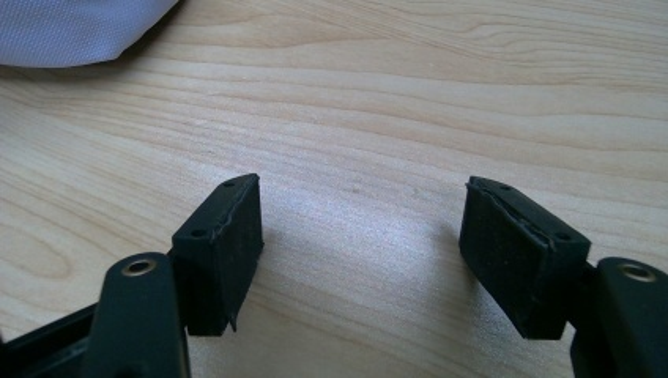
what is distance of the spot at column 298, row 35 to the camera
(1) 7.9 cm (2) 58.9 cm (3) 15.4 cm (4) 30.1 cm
3
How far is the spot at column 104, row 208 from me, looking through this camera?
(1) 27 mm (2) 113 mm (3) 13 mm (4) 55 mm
2
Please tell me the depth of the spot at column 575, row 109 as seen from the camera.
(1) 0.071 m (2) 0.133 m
2
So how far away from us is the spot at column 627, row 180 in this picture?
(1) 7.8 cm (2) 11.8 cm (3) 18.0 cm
2
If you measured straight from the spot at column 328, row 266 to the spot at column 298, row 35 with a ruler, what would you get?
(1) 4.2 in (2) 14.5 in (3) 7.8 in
1
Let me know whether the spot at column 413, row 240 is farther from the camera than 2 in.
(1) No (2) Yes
2
